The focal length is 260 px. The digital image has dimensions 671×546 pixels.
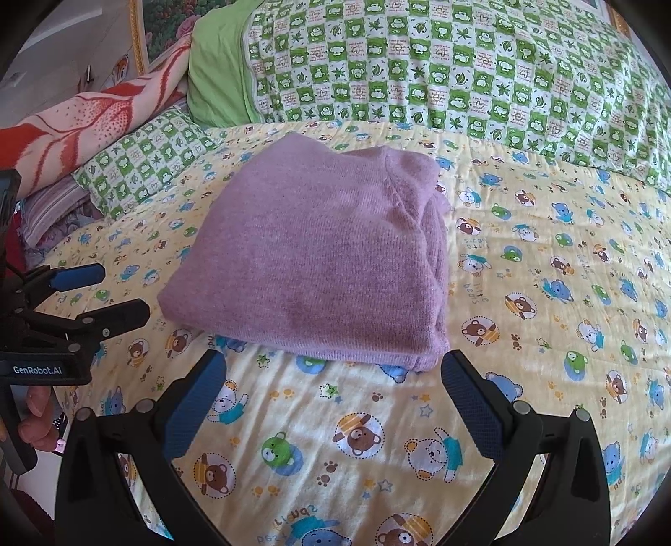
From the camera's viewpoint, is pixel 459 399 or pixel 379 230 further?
pixel 379 230

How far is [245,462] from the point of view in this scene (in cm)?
12.0

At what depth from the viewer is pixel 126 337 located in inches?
6.45

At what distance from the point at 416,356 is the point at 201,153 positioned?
1.988 ft

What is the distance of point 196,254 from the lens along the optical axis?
18.0 cm

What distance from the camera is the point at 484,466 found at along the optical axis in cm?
9.7

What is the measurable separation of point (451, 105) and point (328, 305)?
437mm

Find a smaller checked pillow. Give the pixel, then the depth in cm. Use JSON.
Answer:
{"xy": [142, 168], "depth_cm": 41.5}

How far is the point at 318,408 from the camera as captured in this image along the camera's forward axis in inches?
5.84

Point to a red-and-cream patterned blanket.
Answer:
(80, 122)

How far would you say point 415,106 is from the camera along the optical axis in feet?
1.247

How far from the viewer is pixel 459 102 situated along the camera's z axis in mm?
340

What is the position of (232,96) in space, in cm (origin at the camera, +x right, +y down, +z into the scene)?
(-24.4, -44.2, 48.3)

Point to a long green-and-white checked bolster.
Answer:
(460, 63)

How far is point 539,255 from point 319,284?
0.232 meters

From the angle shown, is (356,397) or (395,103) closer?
(356,397)

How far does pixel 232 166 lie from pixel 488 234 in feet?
1.398

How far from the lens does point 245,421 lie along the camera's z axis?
0.140 meters

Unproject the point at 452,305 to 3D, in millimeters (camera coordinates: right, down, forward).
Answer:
(99, 23, 197)

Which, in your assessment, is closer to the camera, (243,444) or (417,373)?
(243,444)
